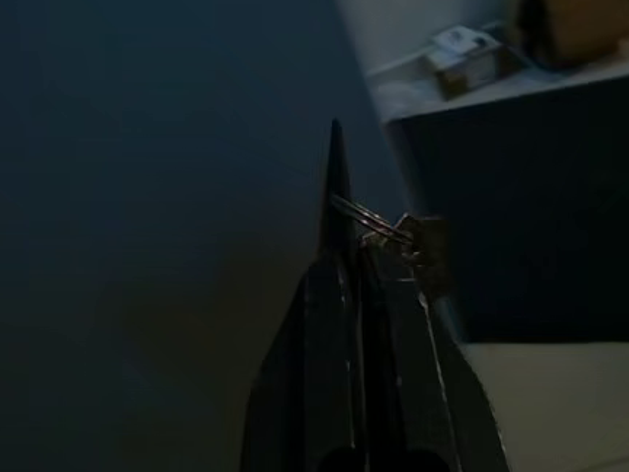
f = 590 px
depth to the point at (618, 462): 90cm
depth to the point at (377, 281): 9cm
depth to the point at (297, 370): 8cm
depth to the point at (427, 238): 12cm
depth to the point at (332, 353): 8cm
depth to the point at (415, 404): 7cm
